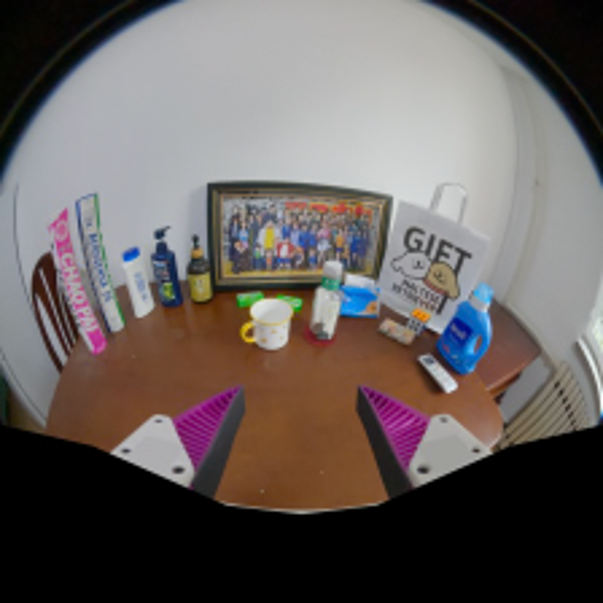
Locate the cup first; is the white gift bag at x=434, y=262 on its left or right side in the image?
a. left
b. right
Answer: b. right
Relative to the blue bottle at x=456, y=343, how far left/right, up/down and forward/back is the white gift bag at x=434, y=262, using the camera's directions?
a. 28 mm left, 224 mm down and 76 mm forward
b. 28 mm left, 224 mm up and 76 mm forward
c. 28 mm right, 224 mm down and 76 mm forward
d. 28 mm right, 224 mm up and 76 mm forward
Answer: b. 28 mm left, 224 mm up and 76 mm forward
Is the cup too wide to fit between the fingers when they open to 40 mm?
a. Yes
b. No
Answer: a. Yes
